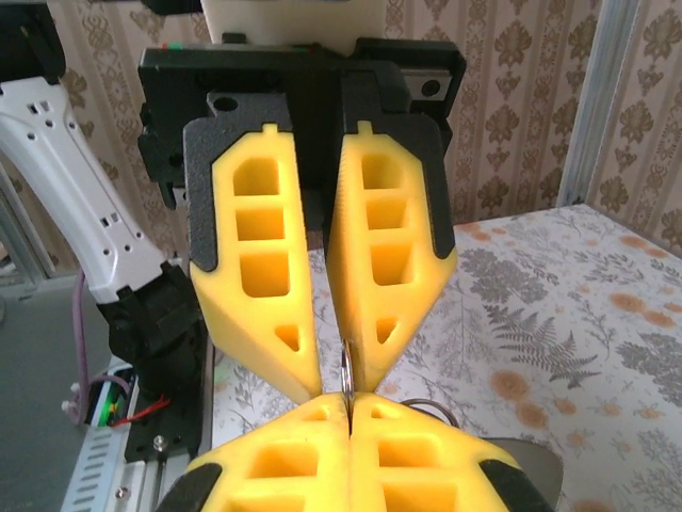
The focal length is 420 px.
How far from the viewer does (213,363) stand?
512 millimetres

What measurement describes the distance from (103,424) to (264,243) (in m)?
0.46

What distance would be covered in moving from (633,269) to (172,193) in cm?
68.8

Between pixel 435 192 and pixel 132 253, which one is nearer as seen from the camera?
pixel 435 192

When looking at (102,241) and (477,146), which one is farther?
(477,146)

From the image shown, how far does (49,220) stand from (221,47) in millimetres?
693

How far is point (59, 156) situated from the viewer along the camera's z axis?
349 mm

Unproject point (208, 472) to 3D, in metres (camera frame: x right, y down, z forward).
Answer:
(-0.020, 0.032, 0.061)

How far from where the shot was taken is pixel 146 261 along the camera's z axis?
400 millimetres

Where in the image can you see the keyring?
(346, 364)

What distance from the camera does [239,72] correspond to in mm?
112

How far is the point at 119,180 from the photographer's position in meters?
0.66

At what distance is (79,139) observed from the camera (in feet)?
1.20

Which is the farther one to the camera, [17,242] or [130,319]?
[17,242]

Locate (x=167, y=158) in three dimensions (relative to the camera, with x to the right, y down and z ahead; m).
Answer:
(-0.055, -0.031, 0.130)

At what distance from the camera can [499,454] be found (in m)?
0.06

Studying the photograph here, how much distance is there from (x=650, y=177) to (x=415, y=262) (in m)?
0.81

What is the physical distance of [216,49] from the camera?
0.12 meters
